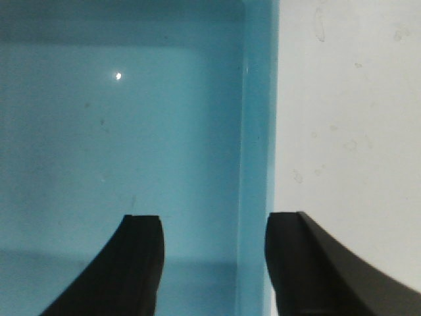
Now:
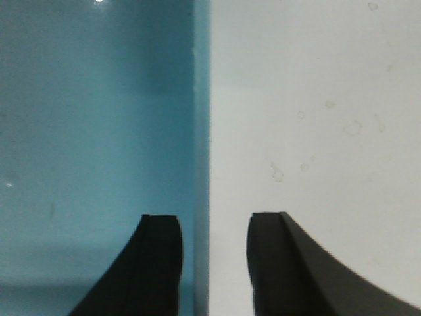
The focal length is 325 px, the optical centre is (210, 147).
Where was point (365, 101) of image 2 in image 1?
[357, 126]
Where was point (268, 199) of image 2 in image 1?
[292, 196]
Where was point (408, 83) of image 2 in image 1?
[387, 114]
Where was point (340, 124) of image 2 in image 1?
[341, 142]
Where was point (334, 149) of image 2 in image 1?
[338, 159]
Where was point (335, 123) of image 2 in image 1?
[337, 141]
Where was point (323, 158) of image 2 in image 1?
[331, 166]
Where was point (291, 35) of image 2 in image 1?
[305, 83]
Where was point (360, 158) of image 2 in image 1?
[357, 167]
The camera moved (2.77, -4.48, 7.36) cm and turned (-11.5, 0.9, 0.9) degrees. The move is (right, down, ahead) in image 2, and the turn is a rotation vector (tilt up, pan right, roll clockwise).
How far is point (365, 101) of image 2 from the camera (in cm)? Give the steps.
In image 1: (357, 126)
Lens distortion: small
Without the rotation = (357, 126) rotated by (11.5, -0.9, -0.9) degrees = (355, 57)
Shift in y = 57 - 101 = -44 px
Pixels from centre = 57 - 147 = -90 px
Depth = (focal length * move down - pixels from centre * move ahead) / shift = (325 * (-4.48) - (-90) * 7.36) / (-44) = (-1456 - (-662.4)) / (-44) = -793.6 / (-44) = 18.0 cm
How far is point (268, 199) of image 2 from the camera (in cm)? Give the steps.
In image 1: (292, 196)
Lens distortion: small
Without the rotation = (292, 196) rotated by (11.5, -0.9, -0.9) degrees = (286, 129)
Shift in y = 129 - 199 = -70 px
Pixels from centre = 129 - 147 = -18 px
Depth = (focal length * move down - pixels from centre * move ahead) / shift = (325 * (-4.48) - (-18) * 7.36) / (-70) = (-1456 - (-132.48)) / (-70) = -1323.52 / (-70) = 18.9 cm
